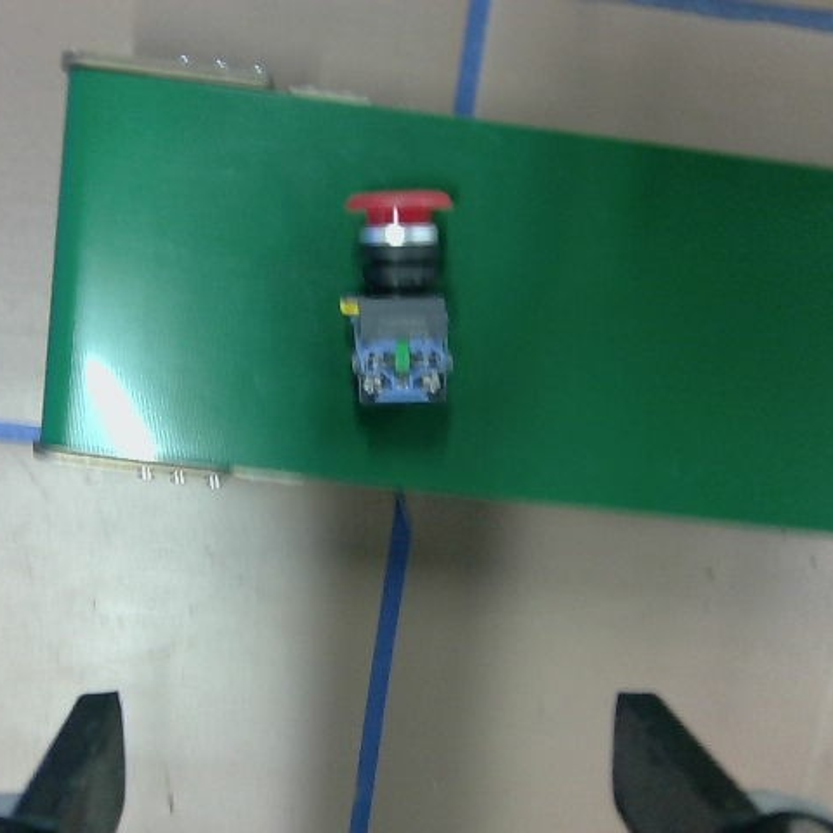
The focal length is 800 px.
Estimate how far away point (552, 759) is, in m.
0.430
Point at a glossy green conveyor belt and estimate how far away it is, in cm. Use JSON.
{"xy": [658, 302], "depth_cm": 32.7}
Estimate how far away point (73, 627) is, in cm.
41.6
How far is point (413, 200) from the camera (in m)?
0.317
